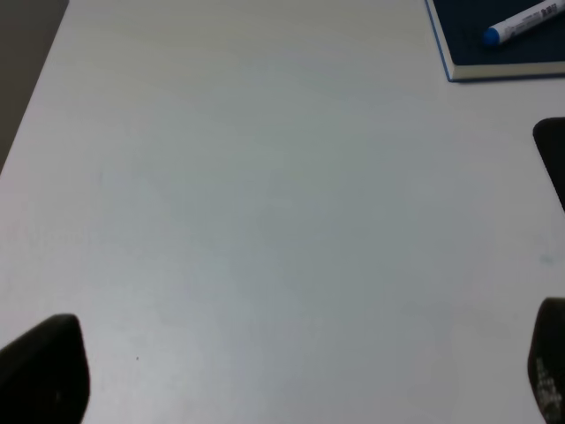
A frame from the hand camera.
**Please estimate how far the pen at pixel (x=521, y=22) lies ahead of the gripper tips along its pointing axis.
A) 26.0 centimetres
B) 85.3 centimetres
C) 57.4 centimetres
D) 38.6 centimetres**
D)

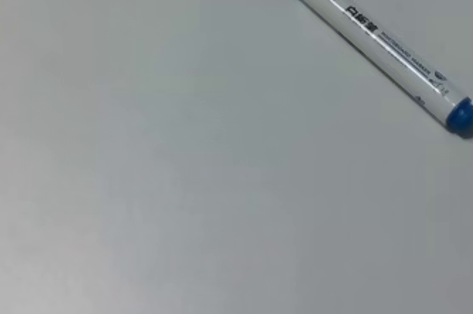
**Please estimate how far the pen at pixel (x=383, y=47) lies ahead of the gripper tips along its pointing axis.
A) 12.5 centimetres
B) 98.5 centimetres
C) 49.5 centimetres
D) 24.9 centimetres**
D)

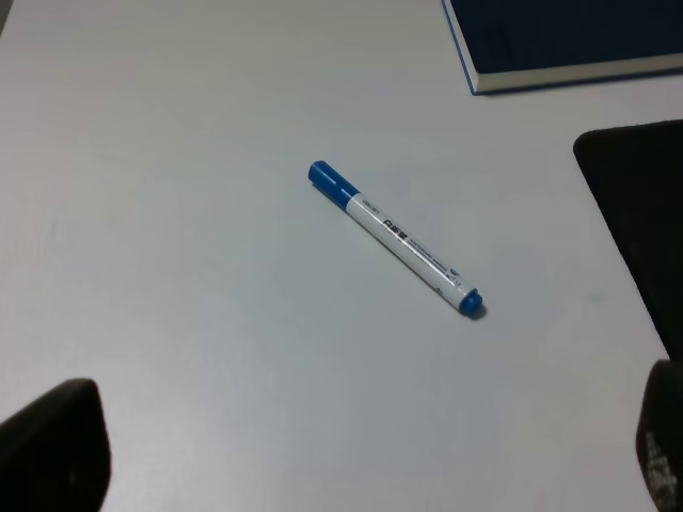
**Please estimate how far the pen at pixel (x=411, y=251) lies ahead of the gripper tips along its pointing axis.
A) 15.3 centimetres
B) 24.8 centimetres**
B)

